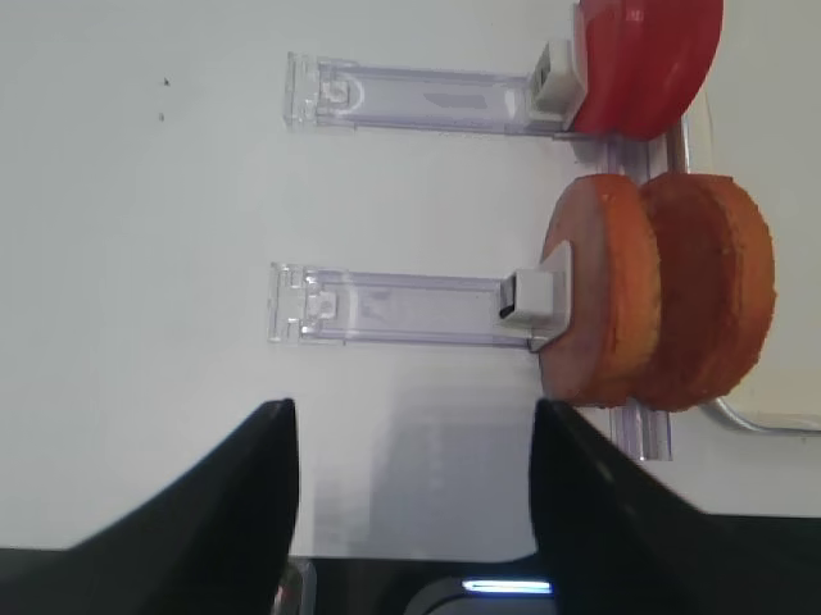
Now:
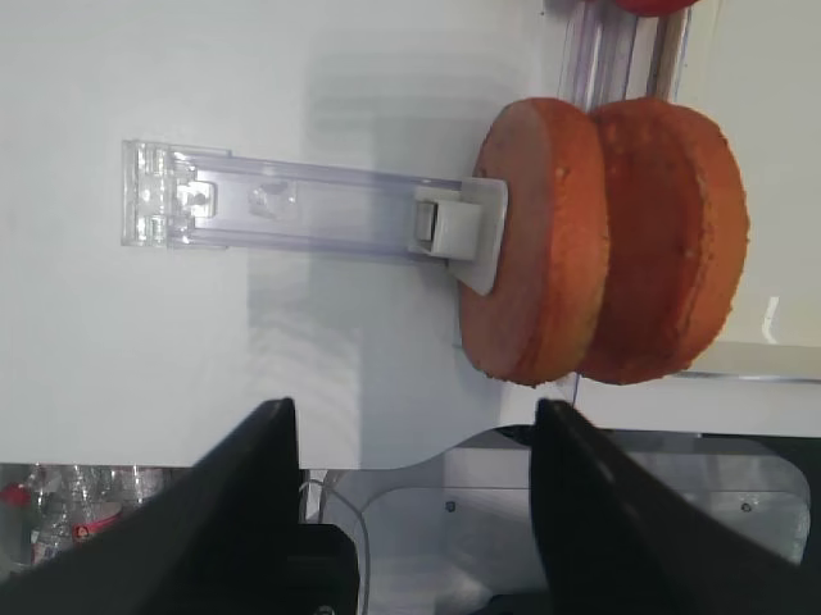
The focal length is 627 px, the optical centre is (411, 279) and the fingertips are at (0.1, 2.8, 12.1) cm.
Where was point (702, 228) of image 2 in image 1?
[729, 228]
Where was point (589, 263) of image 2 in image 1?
[644, 269]
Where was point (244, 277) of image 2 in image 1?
[358, 367]
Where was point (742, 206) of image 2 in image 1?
[757, 213]
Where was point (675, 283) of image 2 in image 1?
[721, 278]
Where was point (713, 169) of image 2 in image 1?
[725, 189]
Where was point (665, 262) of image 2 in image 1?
[709, 267]
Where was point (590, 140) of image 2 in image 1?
[625, 180]
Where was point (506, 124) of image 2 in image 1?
[561, 206]
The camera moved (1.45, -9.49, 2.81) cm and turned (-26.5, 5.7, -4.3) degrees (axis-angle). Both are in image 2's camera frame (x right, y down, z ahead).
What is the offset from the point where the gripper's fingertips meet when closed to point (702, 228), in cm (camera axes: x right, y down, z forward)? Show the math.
In image 1: (729, 228)
Lens distortion: small
Without the rotation = (729, 228) rotated by (26.5, -5.7, 4.3) degrees = (708, -62)
Shift in y = -62 − 228 = -290 px
Pixels from centre = -62 − 279 = -341 px
Depth = (focal length × move down − pixels from centre × move ahead) / shift = (627 × (-9.49) − (-341) × 2.81) / (-290) = (-5950.23 − (-958.21)) / (-290) = -4992.02 / (-290) = 17.2 cm
Right of the camera = (x − centre x) × depth / focal length = (702 − 411) × 17.2 / 627 = 8.0 cm
Down from the camera = (y − centre y) × depth / focal length = (228 − 279) × 17.2 / 627 = -1.4 cm
From the fingertips = (right, down, depth) − fingertips = (8.0, -1.4, 17.2) − (0.1, 2.8, 12.1) = (7.9, -4.2, 5.1) cm
Between the fingers? no
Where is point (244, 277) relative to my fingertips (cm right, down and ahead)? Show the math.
In image 1: (358, 367)
Lens distortion: small
Without the rotation = (358, 367) rotated by (26.5, -5.7, 4.3) degrees = (294, 61)
Shift in y = 61 − 277 = -216 px
Pixels from centre = 61 − 279 = -218 px
Depth = (focal length × move down − pixels from centre × move ahead) / shift = (627 × (-9.49) − (-218) × 2.81) / (-216) = (-5950.23 − (-612.58)) / (-216) = -5337.65 / (-216) = 24.7 cm
Right of the camera = (x − centre x) × depth / focal length = (244 − 411) × 24.7 / 627 = -6.6 cm
Down from the camera = (y − centre y) × depth / focal length = (277 − 279) × 24.7 / 627 = -0.1 cm
From the fingertips = (right, down, depth) − fingertips = (-6.6, -0.1, 24.7) − (0.1, 2.8, 12.1) = (-6.7, -2.9, 12.6) cm
Between the fingers? no
